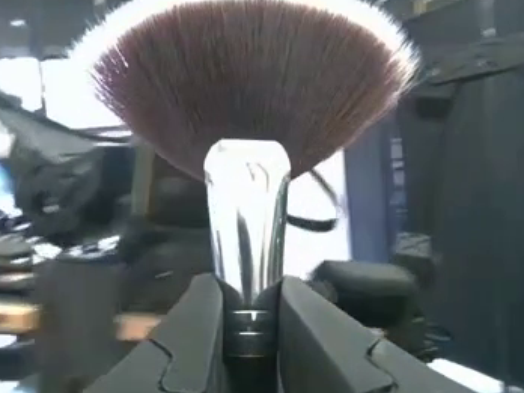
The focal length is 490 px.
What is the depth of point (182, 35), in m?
0.105
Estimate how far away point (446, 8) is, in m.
2.086
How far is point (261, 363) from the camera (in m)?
0.096
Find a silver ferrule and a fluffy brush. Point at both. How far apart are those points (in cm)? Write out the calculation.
Silver ferrule: pixel (244, 164), depth ≈ 10.0 cm
Fluffy brush: pixel (235, 56), depth ≈ 10.5 cm
Difference across the image ≈ 2.4 cm
Depth difference = 10.5 − 10.0 = 0.5 cm
Distance = √(difference across the image² + depth difference²) = √(2.4² + 0.5²) = 2.5 cm
